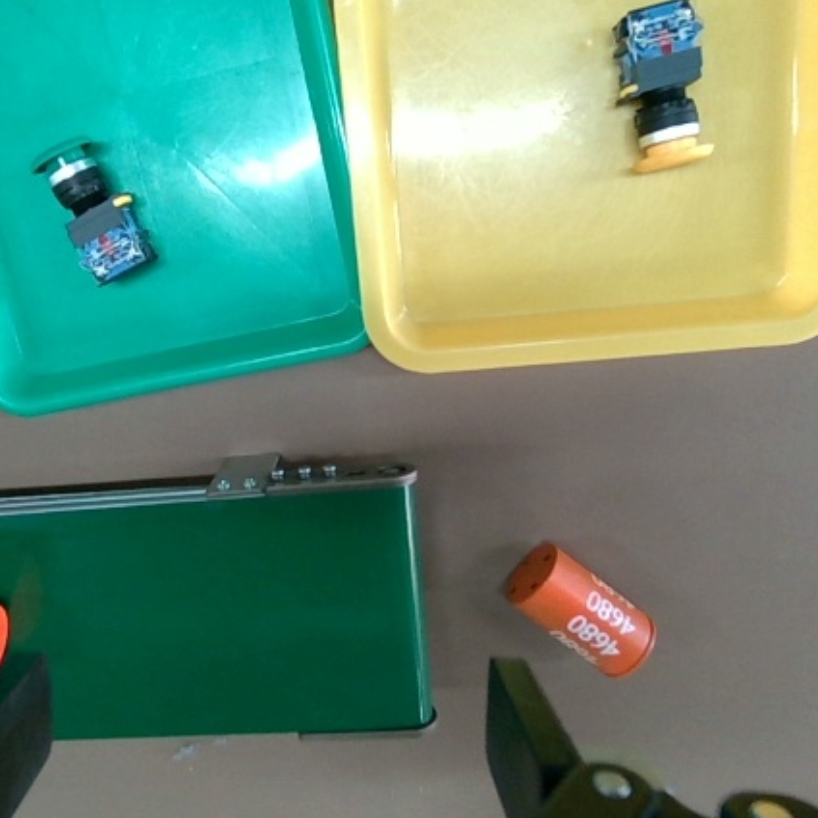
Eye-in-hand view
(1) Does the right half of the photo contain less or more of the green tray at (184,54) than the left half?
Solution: Less.
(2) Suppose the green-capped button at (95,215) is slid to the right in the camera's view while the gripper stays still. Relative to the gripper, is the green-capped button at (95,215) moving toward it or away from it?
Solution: Toward it.
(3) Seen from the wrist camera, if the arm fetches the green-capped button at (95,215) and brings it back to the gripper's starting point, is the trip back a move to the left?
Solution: No.
